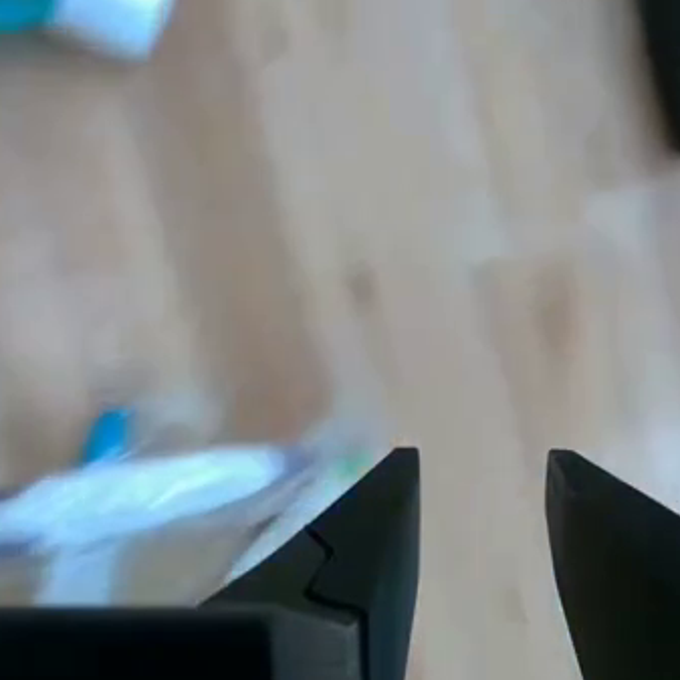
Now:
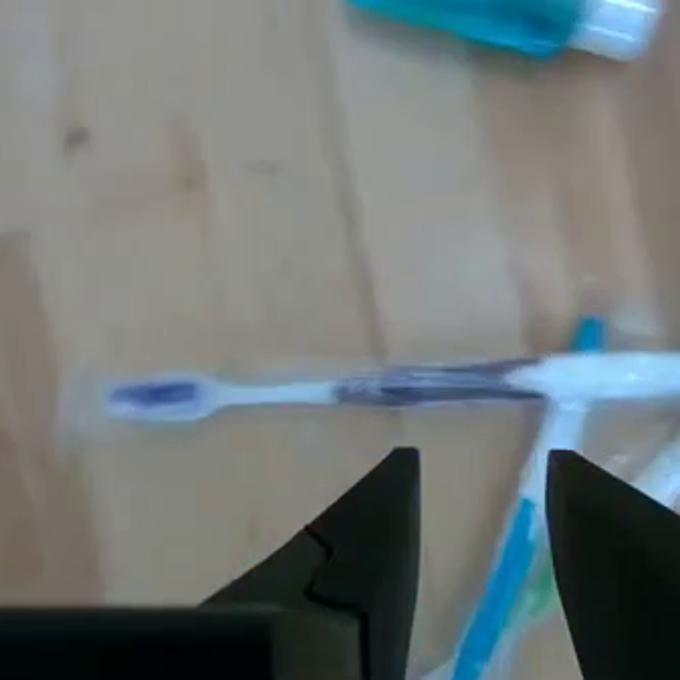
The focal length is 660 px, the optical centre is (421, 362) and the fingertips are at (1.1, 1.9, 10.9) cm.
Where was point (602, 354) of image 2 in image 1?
[126, 465]
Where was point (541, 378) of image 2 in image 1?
[31, 515]
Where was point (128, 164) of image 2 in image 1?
out of view
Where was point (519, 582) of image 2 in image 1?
out of view
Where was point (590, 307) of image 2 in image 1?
[107, 397]
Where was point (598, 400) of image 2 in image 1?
[126, 531]
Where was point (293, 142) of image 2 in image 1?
out of view
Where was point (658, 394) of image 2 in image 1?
[215, 505]
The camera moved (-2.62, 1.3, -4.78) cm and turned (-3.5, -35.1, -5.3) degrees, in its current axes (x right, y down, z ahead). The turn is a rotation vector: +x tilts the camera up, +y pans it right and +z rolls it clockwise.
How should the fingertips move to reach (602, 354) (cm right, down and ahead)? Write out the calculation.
Same point in image 1: (126, 465)
Lens distortion: small
Corrected for the turn = (126, 465) rotated by (3.5, 35.1, 5.3) degrees = (544, 410)
Shift in x = 544 - 602 = -58 px
Pixels from centre = 544 - 421 = 123 px
Depth = (focal length * move right - pixels from centre * move ahead) / shift = (660 * (-2.62) - 123 * (-4.78)) / (-58) = (-1729.2 - (-587.94)) / (-58) = -1141.26 / (-58) = 19.7 cm
Right of the camera = (x - centre x) * depth / focal length = (602 - 421) * 19.7 / 660 = 5.4 cm
Down from the camera = (y - centre y) * depth / focal length = (354 - 362) * 19.7 / 660 = -0.2 cm
From the fingertips = (right, down, depth) - fingertips = (5.4, -0.2, 19.7) - (1.1, 1.9, 10.9) = (4.3, -2.1, 8.8) cm
If I closed now, would that point be between the fingertips? no
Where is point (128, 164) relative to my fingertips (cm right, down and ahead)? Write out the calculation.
Same point in image 1: out of view, so can't triangulate
Depth ≈ 19.5 cm
Right of the camera = (x - centre x) * depth / focal length = (128 - 421) * 19.5 / 660 = -8.7 cm
Down from the camera = (y - centre y) * depth / focal length = (164 - 362) * 19.5 / 660 = -5.8 cm
From the fingertips = (right, down, depth) - fingertips = (-8.7, -5.8, 19.5) - (1.1, 1.9, 10.9) = (-9.8, -7.7, 8.6) cm
If I closed now, would that point be between the fingertips? no
